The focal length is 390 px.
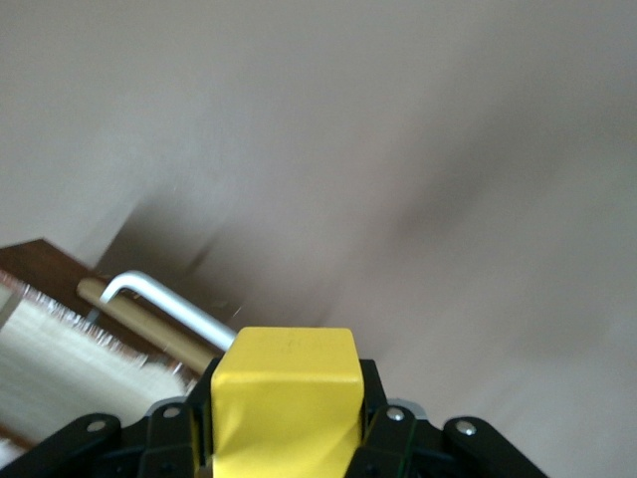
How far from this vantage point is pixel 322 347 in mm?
153

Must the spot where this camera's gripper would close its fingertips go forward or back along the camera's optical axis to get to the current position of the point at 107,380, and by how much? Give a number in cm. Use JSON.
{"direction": "forward", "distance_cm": 20.3}

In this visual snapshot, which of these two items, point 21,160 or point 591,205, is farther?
point 591,205

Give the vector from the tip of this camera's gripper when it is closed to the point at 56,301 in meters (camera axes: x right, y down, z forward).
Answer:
(-0.183, -0.015, 0.116)

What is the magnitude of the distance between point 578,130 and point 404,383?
38.7 centimetres

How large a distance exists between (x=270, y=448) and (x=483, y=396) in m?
0.49

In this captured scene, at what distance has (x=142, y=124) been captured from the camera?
0.44 metres

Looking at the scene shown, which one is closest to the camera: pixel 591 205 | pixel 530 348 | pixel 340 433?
pixel 340 433

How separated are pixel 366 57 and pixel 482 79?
13.8 centimetres

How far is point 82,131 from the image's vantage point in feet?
1.43

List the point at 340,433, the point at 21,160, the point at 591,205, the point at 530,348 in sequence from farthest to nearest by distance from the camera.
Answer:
the point at 530,348
the point at 591,205
the point at 21,160
the point at 340,433

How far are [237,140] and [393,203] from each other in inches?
7.86

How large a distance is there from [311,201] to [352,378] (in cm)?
34.9

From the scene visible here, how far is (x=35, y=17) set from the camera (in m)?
0.41

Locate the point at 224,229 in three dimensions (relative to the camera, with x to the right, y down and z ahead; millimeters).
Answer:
(-117, -13, 466)

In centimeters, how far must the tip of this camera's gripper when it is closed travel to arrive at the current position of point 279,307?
32.9

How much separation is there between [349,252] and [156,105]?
282mm

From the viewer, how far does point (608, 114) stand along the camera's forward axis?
460 mm

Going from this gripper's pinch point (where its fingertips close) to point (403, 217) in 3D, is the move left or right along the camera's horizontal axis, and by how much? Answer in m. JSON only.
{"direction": "right", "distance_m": 0.112}

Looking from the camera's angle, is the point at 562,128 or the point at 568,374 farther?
the point at 568,374

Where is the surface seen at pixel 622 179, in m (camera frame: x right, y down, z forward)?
(0.378, -0.076, 0.478)

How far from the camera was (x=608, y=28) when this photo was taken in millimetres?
440

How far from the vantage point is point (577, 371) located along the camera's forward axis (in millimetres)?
530

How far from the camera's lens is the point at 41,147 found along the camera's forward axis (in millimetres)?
437

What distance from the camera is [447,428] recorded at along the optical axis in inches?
4.30

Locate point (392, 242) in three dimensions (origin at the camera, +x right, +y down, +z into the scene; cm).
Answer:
(8.9, 0.2, 47.9)
